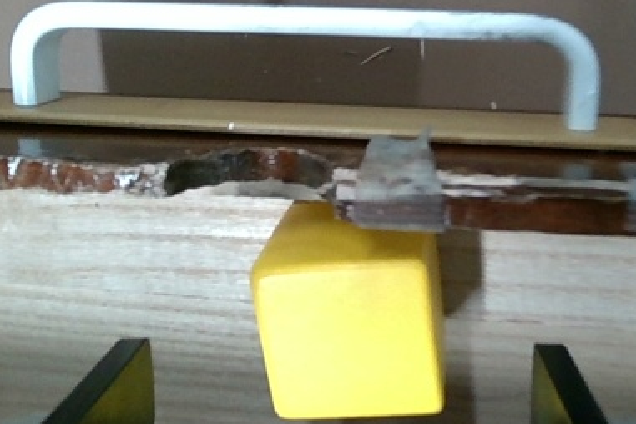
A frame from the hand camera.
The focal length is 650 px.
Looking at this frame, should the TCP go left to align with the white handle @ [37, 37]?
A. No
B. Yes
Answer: B
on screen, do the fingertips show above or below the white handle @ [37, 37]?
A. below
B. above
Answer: A
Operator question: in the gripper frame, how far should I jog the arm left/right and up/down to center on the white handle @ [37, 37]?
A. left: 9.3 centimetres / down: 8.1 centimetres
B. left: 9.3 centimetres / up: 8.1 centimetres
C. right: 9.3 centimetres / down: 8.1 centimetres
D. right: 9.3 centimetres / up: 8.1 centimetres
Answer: B
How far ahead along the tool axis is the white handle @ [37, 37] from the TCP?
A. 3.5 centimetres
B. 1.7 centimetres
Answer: A
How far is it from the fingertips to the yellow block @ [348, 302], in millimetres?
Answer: 24 millimetres.
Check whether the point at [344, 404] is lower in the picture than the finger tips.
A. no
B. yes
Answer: B
